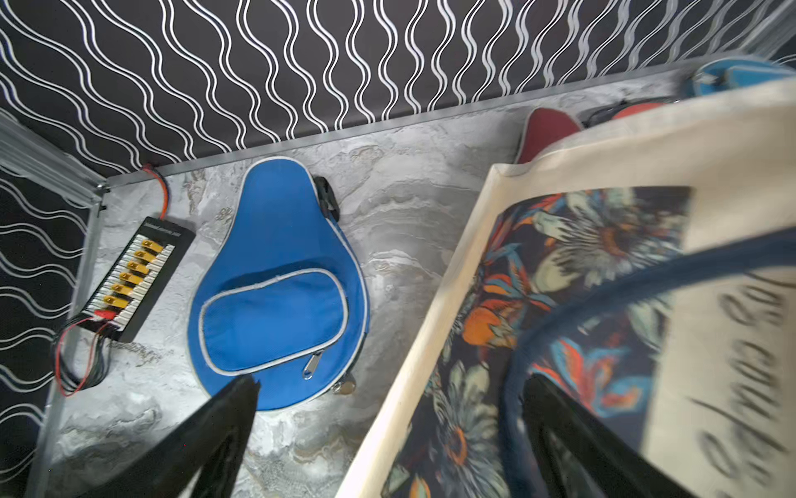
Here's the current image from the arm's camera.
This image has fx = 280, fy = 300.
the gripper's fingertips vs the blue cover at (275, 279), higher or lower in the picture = lower
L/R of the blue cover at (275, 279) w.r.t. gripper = left
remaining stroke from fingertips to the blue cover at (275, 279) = 18.9 cm
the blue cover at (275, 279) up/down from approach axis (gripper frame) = down: 8.7 cm
